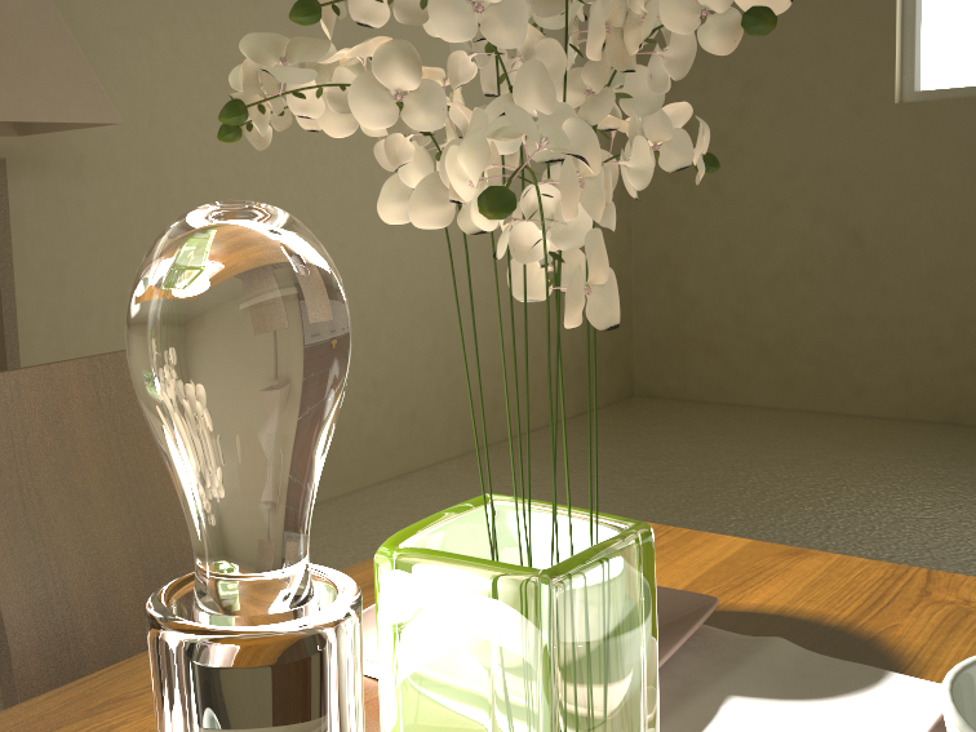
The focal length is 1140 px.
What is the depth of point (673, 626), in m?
1.04
